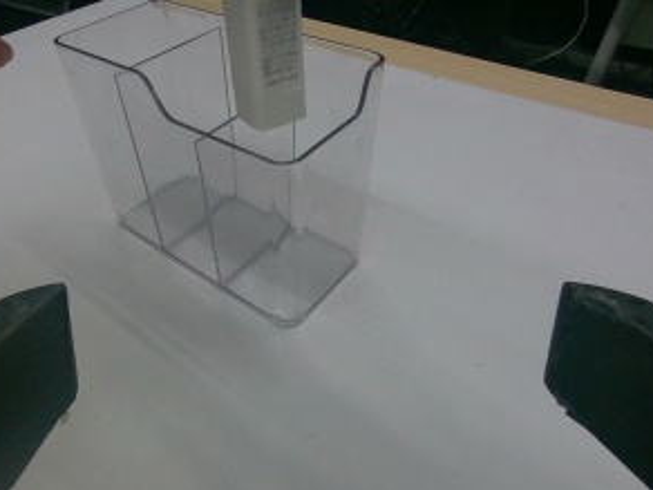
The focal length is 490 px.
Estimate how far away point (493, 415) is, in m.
0.18
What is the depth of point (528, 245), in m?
0.24
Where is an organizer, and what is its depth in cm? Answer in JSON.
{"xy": [238, 195], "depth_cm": 17.4}
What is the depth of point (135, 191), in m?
0.23
